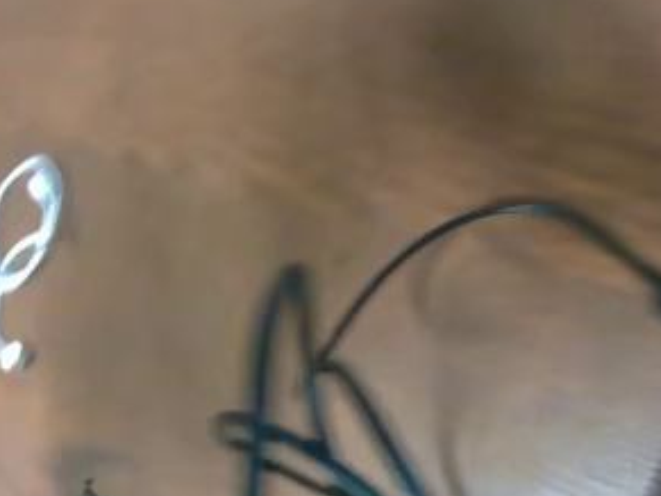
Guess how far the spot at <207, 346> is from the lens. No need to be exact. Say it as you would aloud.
Forty-five centimetres
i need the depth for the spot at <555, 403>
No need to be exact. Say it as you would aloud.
Thirty centimetres
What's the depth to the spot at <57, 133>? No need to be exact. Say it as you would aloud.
Sixty-two centimetres
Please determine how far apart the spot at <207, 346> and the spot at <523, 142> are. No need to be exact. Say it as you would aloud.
Twenty-two centimetres
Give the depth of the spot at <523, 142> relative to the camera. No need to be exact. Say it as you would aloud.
Thirty-four centimetres
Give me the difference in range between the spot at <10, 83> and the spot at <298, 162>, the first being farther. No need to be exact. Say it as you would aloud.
Twenty-six centimetres
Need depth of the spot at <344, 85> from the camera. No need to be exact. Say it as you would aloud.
Forty-three centimetres
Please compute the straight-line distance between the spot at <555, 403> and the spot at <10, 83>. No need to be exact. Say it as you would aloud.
Fifty-eight centimetres
